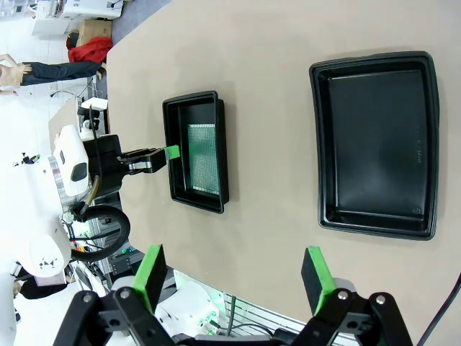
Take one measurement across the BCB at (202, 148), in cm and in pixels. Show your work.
Real size ≈ 11.9 cm
Endpoints: (201, 124), (205, 192)
Size in pixels = √((205 − 201)² + (192 − 124)²) = 68 px
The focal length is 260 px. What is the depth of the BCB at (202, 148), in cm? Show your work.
Distance = focal length × real size ÷ size in pixels = 260 × 11.9 ÷ 68 = 45.5 cm
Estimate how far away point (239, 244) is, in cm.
43.2
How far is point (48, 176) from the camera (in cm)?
27.6
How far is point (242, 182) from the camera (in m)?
0.40
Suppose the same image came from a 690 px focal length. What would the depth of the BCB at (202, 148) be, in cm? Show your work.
Distance = focal length × real size ÷ size in pixels = 690 × 11.9 ÷ 68 = 120.8 cm
